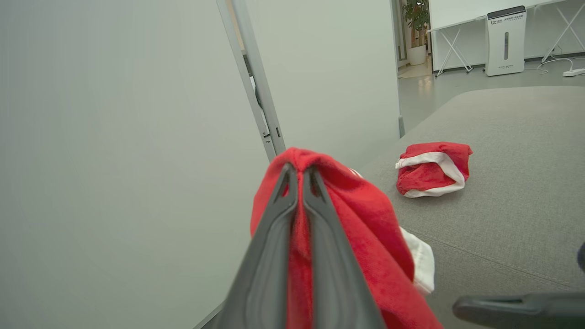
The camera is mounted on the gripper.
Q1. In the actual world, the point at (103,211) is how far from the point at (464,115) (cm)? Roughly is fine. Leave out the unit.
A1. 108

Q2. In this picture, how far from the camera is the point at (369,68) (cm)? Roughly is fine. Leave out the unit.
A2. 110

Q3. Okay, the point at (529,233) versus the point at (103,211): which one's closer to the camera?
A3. point at (529,233)

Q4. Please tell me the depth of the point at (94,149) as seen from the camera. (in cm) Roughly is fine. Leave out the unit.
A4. 44

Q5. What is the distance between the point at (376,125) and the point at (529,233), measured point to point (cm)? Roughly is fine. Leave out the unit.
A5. 92

